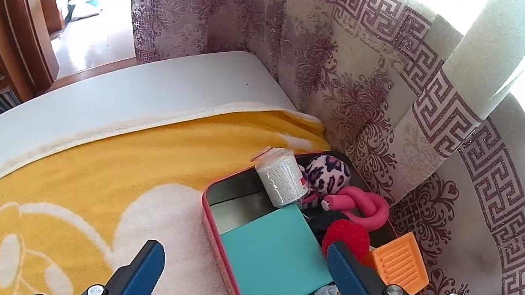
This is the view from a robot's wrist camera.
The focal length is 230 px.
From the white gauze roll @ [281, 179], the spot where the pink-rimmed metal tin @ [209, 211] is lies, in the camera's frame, 2.5 in to the left, 1.1 in down and 0.2 in back.
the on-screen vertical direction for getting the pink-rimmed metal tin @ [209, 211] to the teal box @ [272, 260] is down
